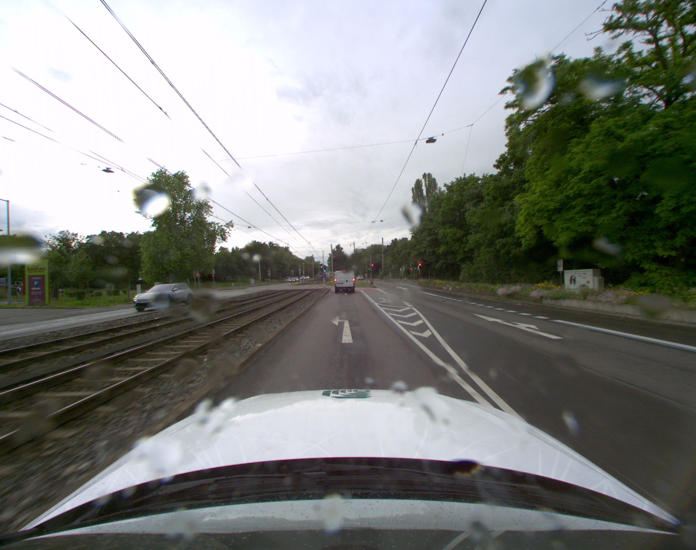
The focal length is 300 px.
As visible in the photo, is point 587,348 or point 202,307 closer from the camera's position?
point 587,348

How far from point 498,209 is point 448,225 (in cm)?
1125

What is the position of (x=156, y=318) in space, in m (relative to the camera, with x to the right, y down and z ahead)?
(-9.03, 2.04, 13.72)

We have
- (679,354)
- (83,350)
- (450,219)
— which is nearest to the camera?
(679,354)

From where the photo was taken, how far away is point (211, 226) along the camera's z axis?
39269 mm

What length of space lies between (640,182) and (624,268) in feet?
23.8

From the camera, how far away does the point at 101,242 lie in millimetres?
68833

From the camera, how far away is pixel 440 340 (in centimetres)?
712

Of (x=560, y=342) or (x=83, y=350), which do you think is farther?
(x=83, y=350)

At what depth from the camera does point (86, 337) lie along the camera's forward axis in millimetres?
9209

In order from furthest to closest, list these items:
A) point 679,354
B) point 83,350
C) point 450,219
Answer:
point 450,219
point 83,350
point 679,354

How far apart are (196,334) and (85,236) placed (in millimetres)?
78930

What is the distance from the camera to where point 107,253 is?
6736cm

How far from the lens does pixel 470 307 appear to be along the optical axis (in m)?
14.5

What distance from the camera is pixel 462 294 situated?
23.8m

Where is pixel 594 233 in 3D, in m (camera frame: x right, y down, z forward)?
(11.87, -2.00, 14.56)

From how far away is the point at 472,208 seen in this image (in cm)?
2627

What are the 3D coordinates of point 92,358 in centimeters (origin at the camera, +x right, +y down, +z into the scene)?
(-580, 186, 657)

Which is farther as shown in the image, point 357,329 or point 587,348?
point 357,329

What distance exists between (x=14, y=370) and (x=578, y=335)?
40.8 ft

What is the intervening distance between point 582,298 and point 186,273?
4060 cm

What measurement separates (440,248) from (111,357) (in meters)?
32.6

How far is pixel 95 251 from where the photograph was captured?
68050 millimetres
